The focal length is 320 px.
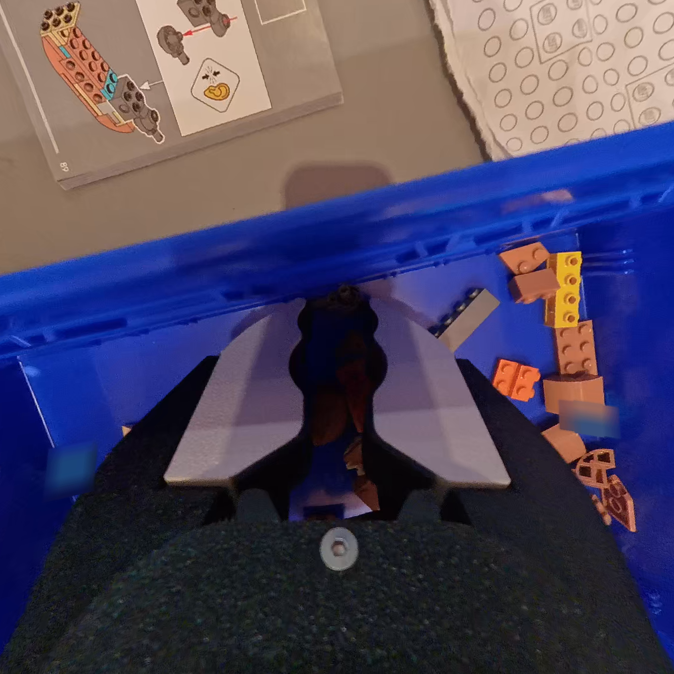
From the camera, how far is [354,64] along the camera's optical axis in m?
0.128

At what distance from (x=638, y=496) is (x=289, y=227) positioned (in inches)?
7.54

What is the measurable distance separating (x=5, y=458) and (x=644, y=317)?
0.263 meters

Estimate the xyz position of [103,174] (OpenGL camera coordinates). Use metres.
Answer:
(-0.100, 0.071, -0.136)

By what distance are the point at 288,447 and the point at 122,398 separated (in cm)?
12.6

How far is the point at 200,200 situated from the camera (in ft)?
0.458

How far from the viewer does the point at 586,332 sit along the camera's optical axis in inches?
5.61

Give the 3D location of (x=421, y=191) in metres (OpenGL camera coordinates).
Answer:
(0.012, 0.021, -0.044)

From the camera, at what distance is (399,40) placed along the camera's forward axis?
0.126 meters

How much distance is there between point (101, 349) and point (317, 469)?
0.384 ft

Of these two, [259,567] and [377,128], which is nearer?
[259,567]

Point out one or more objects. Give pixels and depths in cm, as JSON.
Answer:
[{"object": "open instruction booklet", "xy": [162, 58], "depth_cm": 12.7}, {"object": "blue bin", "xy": [245, 257], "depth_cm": 5.0}]

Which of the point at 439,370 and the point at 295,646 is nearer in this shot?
the point at 295,646

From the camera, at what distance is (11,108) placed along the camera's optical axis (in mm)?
132

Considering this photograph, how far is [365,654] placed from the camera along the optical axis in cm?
4.2

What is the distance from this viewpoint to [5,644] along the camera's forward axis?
0.130 metres

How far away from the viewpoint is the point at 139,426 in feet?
0.241

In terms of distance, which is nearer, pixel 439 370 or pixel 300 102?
pixel 439 370
